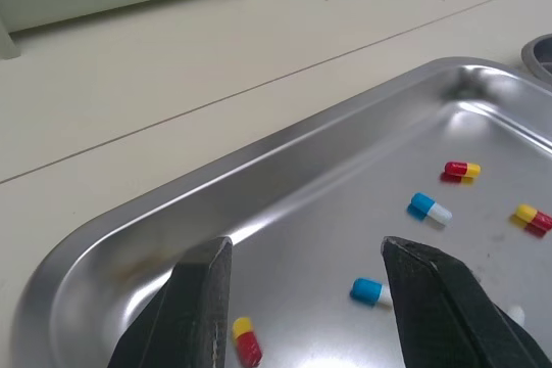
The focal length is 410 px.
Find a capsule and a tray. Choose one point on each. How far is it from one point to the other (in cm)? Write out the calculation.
Capsule: at (247, 345), depth ~ 15.1 cm
Tray: at (308, 198), depth ~ 20.5 cm
Difference in the image plane ~ 6.2 cm
Depth difference = 20.5 - 15.1 = 5.4 cm
Total distance = sqrt(difference in the image plane**2 + depth difference**2) = sqrt(6.2**2 + 5.4**2) = 8.2 cm
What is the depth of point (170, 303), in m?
0.068
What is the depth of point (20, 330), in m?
0.125
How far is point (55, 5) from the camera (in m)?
0.276
